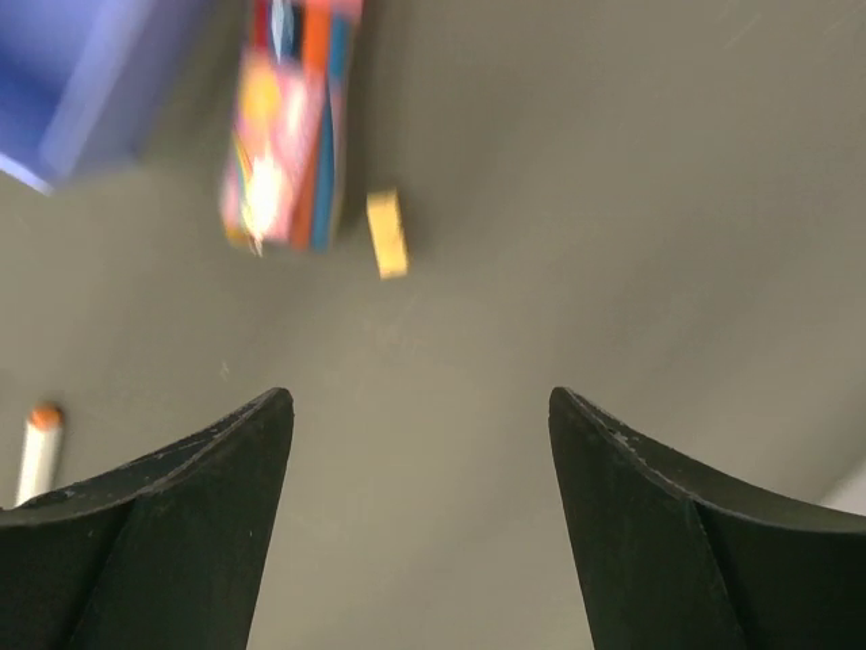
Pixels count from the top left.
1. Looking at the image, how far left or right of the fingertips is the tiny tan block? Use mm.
18 mm to the left or so.
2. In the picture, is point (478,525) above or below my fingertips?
Point (478,525) appears below the fingertips in the picture.
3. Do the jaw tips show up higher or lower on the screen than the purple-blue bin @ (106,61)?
The jaw tips are lower in the picture.
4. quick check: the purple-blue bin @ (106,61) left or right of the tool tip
That's left.
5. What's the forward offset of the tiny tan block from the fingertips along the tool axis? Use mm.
About 114 mm, forward only.
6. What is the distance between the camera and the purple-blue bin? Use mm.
I'd estimate 158 mm.
